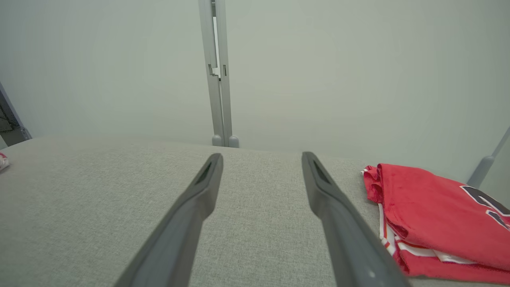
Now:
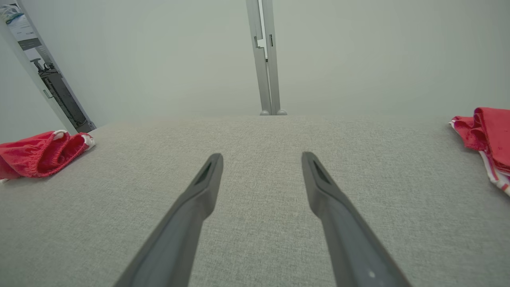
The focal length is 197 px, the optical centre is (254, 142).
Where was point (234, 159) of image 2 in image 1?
[151, 199]
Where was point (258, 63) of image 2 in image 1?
[211, 86]
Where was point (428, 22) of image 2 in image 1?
[362, 73]
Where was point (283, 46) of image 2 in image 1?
[235, 76]
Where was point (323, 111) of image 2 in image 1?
[272, 140]
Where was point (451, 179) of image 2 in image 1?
hidden
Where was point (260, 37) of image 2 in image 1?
[215, 66]
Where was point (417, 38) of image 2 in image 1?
[352, 85]
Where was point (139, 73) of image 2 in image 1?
[85, 83]
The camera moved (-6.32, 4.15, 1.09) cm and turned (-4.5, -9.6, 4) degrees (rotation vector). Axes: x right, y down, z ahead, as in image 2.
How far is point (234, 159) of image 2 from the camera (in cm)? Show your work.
In image 1: (151, 199)
Lens distortion: small
With the camera's turn undone = (151, 199) rotated by (4.5, 9.6, -4) degrees = (195, 185)
Disparity in x = 195 - 234 = -39 px
Pixels from centre = 195 - 254 = -59 px
Depth = (focal length * move right - pixels from centre * move ahead) / disparity = (197 * (-6.32) - (-59) * 1.09) / (-39) = (-1245.04 - (-64.31)) / (-39) = -1180.73 / (-39) = 30.3 cm
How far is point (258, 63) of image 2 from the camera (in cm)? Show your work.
In image 1: (211, 86)
Lens distortion: small
With the camera's turn undone = (211, 86) rotated by (4.5, 9.6, -4) degrees = (240, 72)
Disparity in x = 240 - 258 = -18 px
Pixels from centre = 240 - 254 = -14 px
Depth = (focal length * move right - pixels from centre * move ahead) / disparity = (197 * (-6.32) - (-14) * 1.09) / (-18) = (-1245.04 - (-15.26)) / (-18) = -1229.78 / (-18) = 68.3 cm
